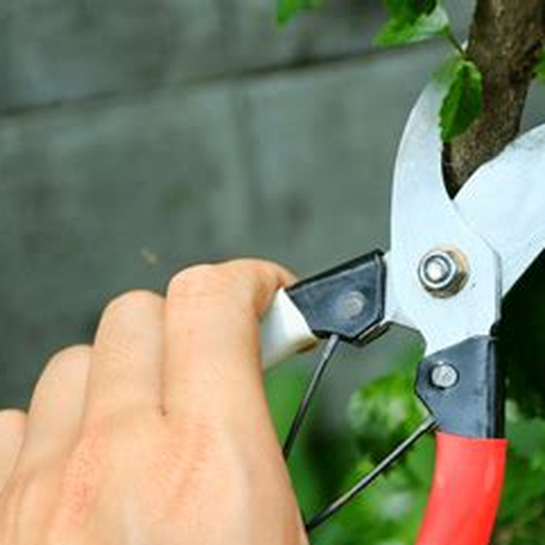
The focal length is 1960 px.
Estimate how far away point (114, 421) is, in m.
0.530
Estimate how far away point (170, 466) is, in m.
0.514
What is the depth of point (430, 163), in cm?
53.9
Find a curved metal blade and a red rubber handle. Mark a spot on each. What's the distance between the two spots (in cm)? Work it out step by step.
Curved metal blade: pixel (433, 231), depth ≈ 53.9 cm
Red rubber handle: pixel (451, 539), depth ≈ 52.6 cm
Offset across the image ≈ 8.3 cm
Depth offset = 53.9 - 52.6 = 1.3 cm
Distance = √(offset across the image² + depth offset²) = √(8.3² + 1.3²) = 8.4 cm
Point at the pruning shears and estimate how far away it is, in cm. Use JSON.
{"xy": [453, 322], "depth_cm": 53.4}
